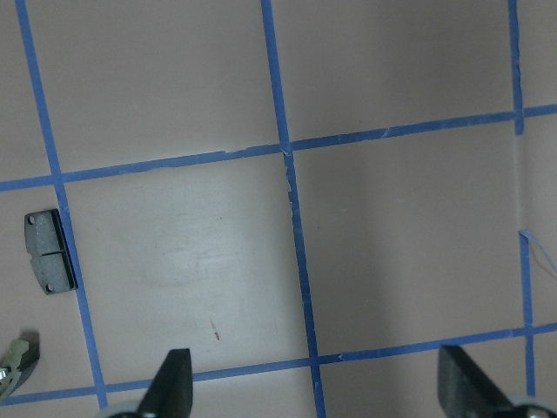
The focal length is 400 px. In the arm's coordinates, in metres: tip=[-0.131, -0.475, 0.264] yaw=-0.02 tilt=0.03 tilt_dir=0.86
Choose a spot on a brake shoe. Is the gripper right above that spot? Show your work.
Brake shoe: at (18, 357)
Where the gripper would land: (289, 241)
Gap right in the image ≈ -0.286 m
Gap up in the image ≈ -0.113 m
Image right, in the arm's axes = (cos(yaw), sin(yaw)) = (cos(-0.02), sin(-0.02)) = (1.000, -0.020)
Image up, in the arm's axes = (-sin(yaw), cos(yaw)) = (0.020, 1.000)
Move = gap right · image right + gap up · image up = -0.286 · (1.000, -0.020) + (-0.113) · (0.020, 1.000) = (-0.288, -0.107) m
Target = tip + move = (-0.131, -0.475) + (-0.288, -0.107) = (-0.419, -0.582) m
Distance to move = √((-0.288)² + (-0.107)²) = 0.307 m
Lined up (within 0.02 m)? 0.307 ≥ 0.02, so no
